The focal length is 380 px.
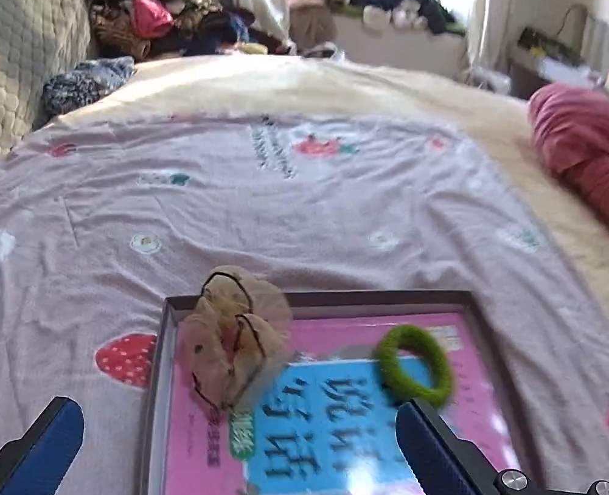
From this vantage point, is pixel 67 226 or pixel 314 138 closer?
pixel 67 226

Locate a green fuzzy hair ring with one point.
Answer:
(417, 371)

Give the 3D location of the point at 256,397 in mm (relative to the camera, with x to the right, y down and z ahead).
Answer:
(-34, 111, 262)

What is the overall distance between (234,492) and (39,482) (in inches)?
7.52

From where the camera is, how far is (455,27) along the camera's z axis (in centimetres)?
233.8

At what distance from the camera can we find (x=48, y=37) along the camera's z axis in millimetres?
818

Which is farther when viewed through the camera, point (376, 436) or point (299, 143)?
point (299, 143)

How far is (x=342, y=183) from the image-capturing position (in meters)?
0.53

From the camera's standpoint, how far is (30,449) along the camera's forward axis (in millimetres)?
63

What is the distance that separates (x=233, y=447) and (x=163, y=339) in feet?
0.34

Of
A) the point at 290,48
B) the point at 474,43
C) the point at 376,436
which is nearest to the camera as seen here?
the point at 376,436

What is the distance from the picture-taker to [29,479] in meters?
0.06

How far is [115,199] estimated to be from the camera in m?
0.45

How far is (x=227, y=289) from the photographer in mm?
285

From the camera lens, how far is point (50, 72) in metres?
0.84

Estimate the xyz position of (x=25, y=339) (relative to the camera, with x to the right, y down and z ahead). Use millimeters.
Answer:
(-262, 82, 277)

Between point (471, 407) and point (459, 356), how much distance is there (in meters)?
0.05

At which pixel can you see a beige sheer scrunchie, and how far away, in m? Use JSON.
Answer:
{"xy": [234, 337], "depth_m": 0.268}

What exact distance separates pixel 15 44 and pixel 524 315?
3.951ft

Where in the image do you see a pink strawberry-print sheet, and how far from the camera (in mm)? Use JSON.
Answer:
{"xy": [249, 204], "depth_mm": 465}

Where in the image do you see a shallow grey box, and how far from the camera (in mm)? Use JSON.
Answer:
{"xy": [152, 422], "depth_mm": 228}
